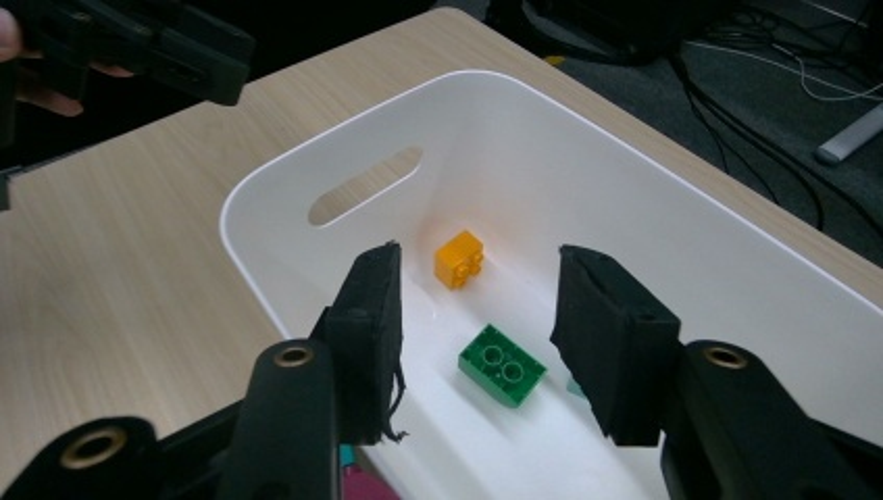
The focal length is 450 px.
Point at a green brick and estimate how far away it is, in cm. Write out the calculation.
Location: (502, 365)
Opposite edges: (471, 343), (529, 391)
Span in the image = √((529 − 471)² + (391 − 343)²) = 75 px
Physical span ≈ 4.6 cm
Depth = focal length × physical span ÷ span in the image = 450 × 4.6 ÷ 75 = 27.6 cm
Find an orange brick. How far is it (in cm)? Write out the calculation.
Location: (461, 257)
Opposite edges: (437, 278), (480, 242)
Span in the image = √((480 − 437)² + (278 − 242)²) = 56 px
Physical span ≈ 4.2 cm
Depth = focal length × physical span ÷ span in the image = 450 × 4.2 ÷ 56 = 33.8 cm
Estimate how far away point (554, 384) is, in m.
0.303
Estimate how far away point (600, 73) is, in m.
1.603
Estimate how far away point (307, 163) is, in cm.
22.7
